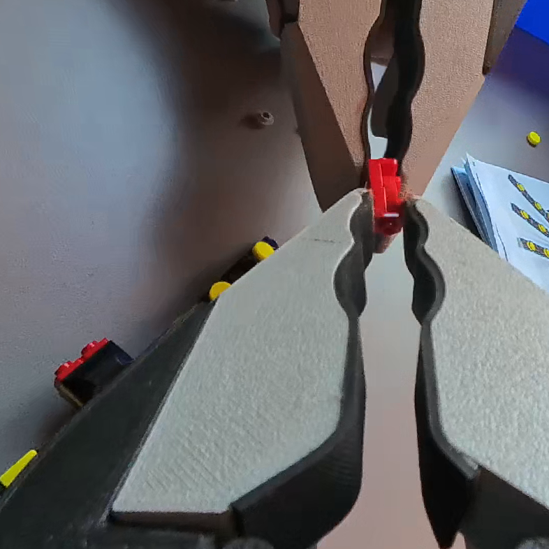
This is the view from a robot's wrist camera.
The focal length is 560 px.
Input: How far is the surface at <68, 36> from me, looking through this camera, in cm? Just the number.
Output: 23.6
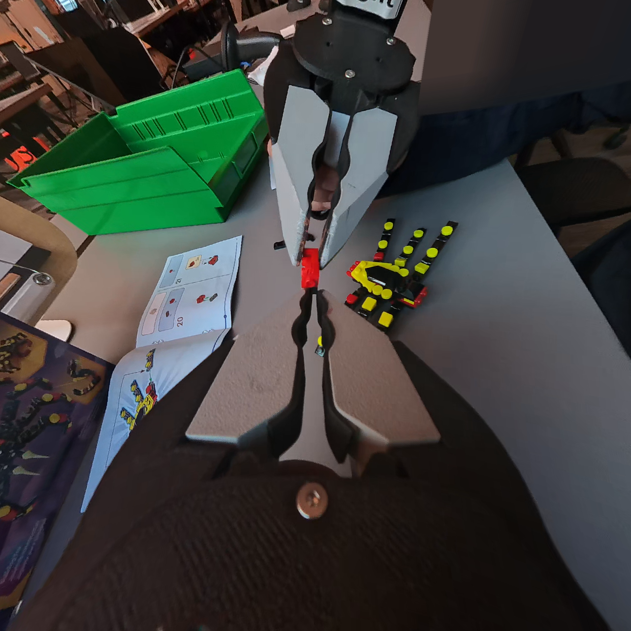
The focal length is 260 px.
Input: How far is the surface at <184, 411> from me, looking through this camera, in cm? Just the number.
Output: 7.0
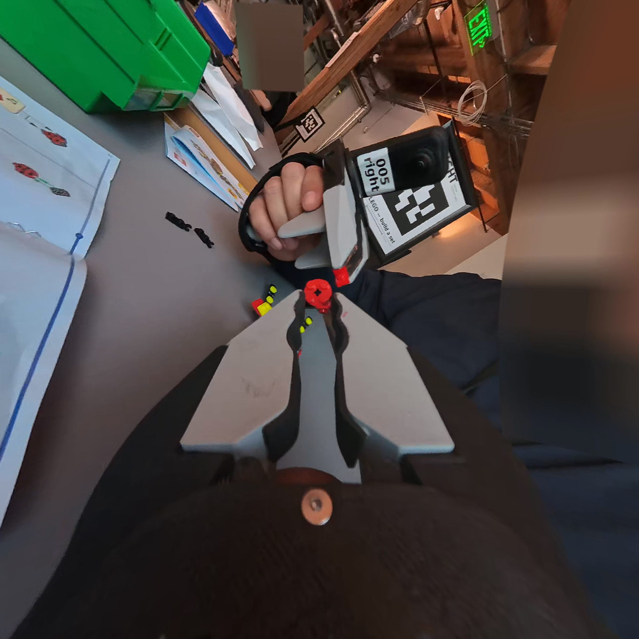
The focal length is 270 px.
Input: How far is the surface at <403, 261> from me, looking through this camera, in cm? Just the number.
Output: 480.0
